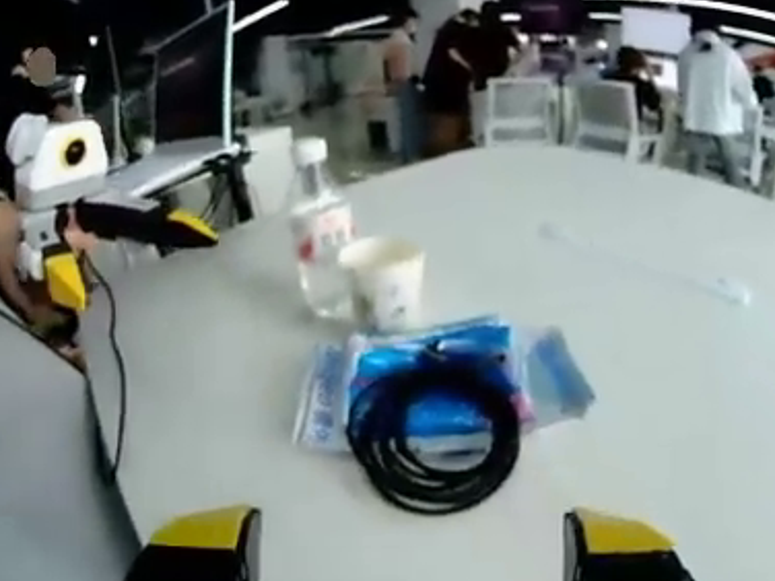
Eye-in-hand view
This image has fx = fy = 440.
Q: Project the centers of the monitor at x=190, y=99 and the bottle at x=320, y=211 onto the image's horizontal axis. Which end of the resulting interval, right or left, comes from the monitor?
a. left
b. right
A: a
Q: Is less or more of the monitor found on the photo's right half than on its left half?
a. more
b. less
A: b
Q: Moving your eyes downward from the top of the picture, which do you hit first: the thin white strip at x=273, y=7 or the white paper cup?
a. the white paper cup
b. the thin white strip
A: b
